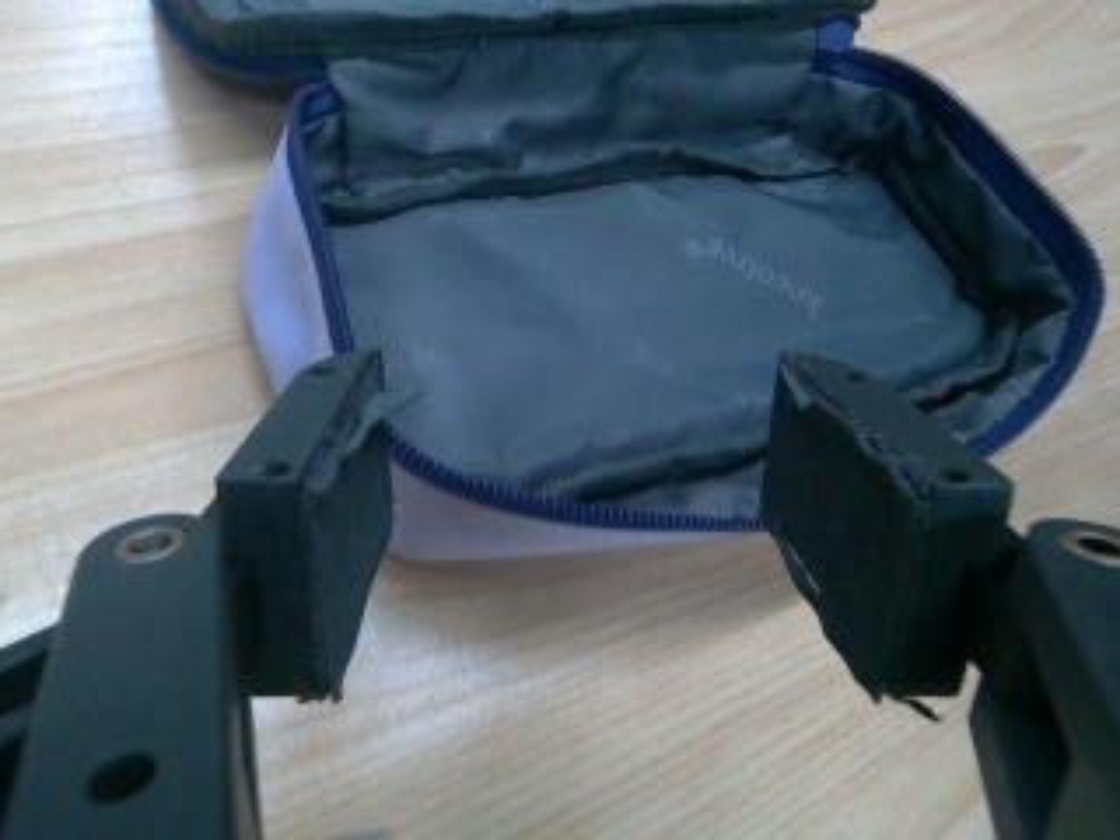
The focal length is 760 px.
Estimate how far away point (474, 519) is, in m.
0.134
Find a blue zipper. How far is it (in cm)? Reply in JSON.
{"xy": [869, 68], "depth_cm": 23.8}
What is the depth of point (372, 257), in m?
0.184
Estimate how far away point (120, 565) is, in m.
0.070
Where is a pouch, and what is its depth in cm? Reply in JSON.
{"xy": [610, 197], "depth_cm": 21.9}
